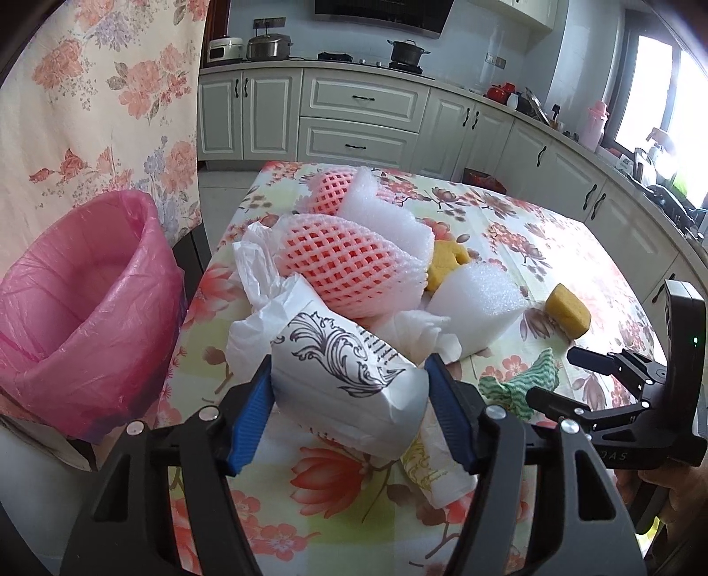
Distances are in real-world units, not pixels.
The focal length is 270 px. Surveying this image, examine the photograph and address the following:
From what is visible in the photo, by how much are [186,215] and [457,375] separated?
0.630 metres

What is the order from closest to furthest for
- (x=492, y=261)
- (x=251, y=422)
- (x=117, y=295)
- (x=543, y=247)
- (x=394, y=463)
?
(x=251, y=422) → (x=117, y=295) → (x=394, y=463) → (x=492, y=261) → (x=543, y=247)

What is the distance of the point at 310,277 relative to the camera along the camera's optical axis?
0.195m

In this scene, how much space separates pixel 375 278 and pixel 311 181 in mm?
160

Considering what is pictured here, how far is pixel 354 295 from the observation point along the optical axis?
0.628ft

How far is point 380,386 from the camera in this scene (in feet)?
0.321

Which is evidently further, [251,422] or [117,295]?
[117,295]

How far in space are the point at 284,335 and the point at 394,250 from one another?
4.76 inches

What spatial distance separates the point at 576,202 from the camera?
2.738ft

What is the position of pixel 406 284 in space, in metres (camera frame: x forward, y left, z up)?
(0.191, -0.038, 0.005)

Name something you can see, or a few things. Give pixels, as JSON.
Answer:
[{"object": "pink-lined bin", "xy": [84, 310]}]

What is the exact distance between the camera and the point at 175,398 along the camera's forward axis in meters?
0.166

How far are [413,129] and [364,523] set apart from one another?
1747 millimetres

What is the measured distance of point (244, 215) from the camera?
12.51 inches

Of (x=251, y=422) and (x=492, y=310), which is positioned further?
(x=492, y=310)

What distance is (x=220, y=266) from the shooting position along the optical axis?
258mm

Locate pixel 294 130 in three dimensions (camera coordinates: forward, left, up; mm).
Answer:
(1452, 354, 998)

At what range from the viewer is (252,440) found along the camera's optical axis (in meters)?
0.078
